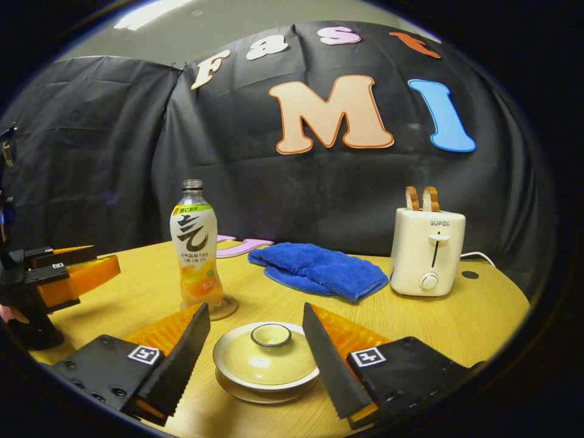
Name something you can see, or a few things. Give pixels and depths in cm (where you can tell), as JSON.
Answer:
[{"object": "blue cloth", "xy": [320, 271], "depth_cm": 39.5}, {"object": "white toaster", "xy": [427, 252], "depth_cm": 28.2}, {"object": "water bottle", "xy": [196, 249]}, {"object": "round coaster", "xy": [226, 310], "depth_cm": 26.6}, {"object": "teacup", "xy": [266, 374]}]

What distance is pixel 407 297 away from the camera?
312mm

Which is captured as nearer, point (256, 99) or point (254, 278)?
point (254, 278)

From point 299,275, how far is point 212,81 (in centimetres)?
115.3

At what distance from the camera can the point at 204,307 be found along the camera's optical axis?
4.83 inches

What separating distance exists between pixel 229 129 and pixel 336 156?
1.661ft

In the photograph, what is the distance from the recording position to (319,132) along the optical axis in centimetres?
58.7

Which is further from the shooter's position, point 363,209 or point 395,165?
point 363,209

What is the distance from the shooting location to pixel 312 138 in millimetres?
606

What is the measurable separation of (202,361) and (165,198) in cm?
99.0

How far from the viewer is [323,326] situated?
10.6cm

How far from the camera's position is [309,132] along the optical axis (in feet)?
1.973

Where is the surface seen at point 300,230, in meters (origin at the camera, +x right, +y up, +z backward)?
(0.032, -0.050, -0.725)

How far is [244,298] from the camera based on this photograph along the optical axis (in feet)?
1.076

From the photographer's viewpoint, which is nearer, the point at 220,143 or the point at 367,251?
the point at 367,251

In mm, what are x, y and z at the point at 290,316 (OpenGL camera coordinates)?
(3, -179, -279)

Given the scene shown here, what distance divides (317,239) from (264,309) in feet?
1.432

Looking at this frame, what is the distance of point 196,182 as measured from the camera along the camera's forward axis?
24.1cm
